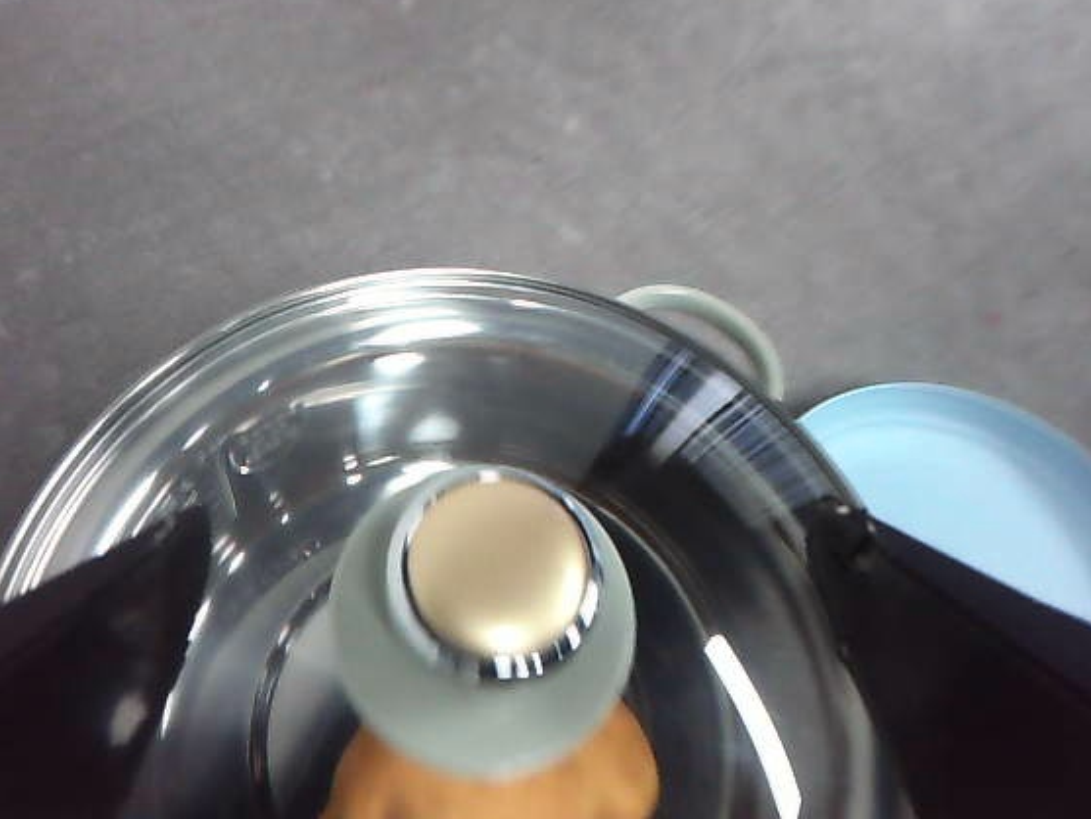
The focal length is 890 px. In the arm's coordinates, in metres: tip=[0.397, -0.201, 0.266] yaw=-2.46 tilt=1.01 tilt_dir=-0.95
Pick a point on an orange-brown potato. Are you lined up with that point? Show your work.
Orange-brown potato: pixel (606, 780)
Spot straight below the gripper: (486, 660)
Gap right in the image ≈ 0.039 m
Gap up in the image ≈ -0.004 m
Image right, in the arm's axes = (cos(yaw), sin(yaw)) = (cos(-2.46), sin(-2.46)) = (-0.777, -0.630)
Image up, in the arm's axes = (-sin(yaw), cos(yaw)) = (0.630, -0.777)
Move = gap right × image right + gap up × image up = 0.039 × (-0.777, -0.630) + (-0.004) × (0.630, -0.777) = (-0.033, -0.021) m
New position = tip + move = (0.397, -0.201) + (-0.033, -0.021) = (0.364, -0.222) m
Length of the move = √((-0.033)² + (-0.021)²) = 0.039 m
Lined up (within 0.02 m)? 0.039 ≥ 0.02, so no
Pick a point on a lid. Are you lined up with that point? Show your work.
Lid: pixel (357, 406)
Spot straight below the gripper: (486, 660)
Gap right in the image ≈ -0.041 m
Gap up in the image ≈ 0.104 m
Image right, in the arm's axes = (cos(yaw), sin(yaw)) = (cos(-2.46), sin(-2.46)) = (-0.777, -0.630)
Image up, in the arm's axes = (-sin(yaw), cos(yaw)) = (0.630, -0.777)
Move = gap right × image right + gap up × image up = -0.041 × (-0.777, -0.630) + 0.104 × (0.630, -0.777) = (0.097, -0.055) m
New position = tip + move = (0.397, -0.201) + (0.097, -0.055) = (0.494, -0.256) m
Length of the move = √(0.097² + (-0.055)²) = 0.112 m
Lined up (within 0.02 m)? 0.112 ≥ 0.02, so no
